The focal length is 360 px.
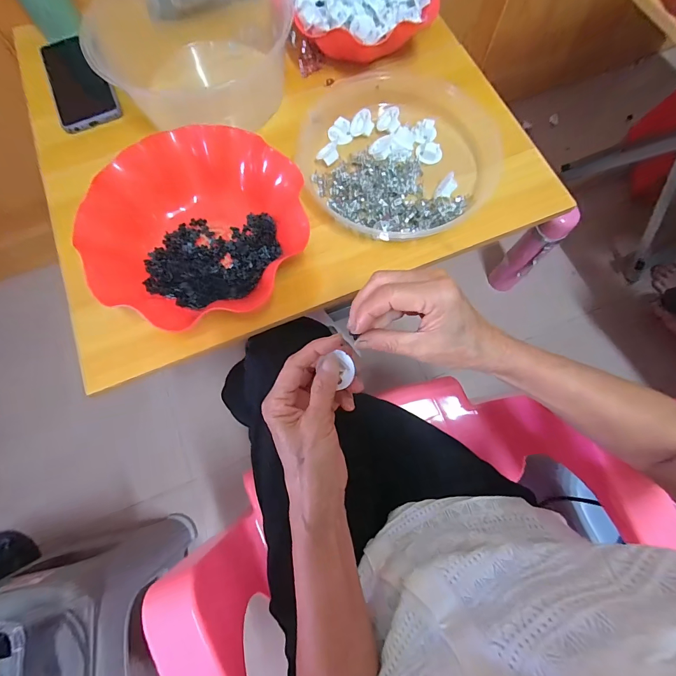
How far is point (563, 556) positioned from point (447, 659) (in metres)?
0.113

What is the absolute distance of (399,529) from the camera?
37.5 cm

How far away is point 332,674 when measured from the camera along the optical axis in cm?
26.4

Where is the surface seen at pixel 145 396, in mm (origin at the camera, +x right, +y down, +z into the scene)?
(-463, 140, 854)

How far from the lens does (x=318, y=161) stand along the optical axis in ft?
1.460

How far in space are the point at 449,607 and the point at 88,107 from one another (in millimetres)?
840

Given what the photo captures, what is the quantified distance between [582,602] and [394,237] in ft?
1.147

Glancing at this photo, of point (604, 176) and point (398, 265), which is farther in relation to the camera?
point (604, 176)

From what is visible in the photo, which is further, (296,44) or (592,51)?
(592,51)

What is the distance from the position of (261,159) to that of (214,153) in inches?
2.22

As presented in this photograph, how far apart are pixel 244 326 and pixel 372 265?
0.556 feet

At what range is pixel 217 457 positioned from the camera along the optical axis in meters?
0.827

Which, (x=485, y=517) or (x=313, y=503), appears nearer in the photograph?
(x=313, y=503)

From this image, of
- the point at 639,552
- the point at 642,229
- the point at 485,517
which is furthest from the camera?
the point at 642,229

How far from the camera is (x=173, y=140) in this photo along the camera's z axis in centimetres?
38.7

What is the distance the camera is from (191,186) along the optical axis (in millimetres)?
410

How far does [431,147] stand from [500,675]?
498 millimetres

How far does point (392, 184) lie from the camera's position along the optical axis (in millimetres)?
433

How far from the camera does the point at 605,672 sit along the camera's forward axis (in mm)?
169

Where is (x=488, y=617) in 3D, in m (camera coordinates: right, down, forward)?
(0.106, 0.196, 0.249)

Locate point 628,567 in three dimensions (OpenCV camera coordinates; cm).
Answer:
(18.7, 14.8, 22.8)

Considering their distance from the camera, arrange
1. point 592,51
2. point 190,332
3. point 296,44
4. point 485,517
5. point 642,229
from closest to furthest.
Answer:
point 485,517, point 190,332, point 296,44, point 642,229, point 592,51

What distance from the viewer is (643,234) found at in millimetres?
879
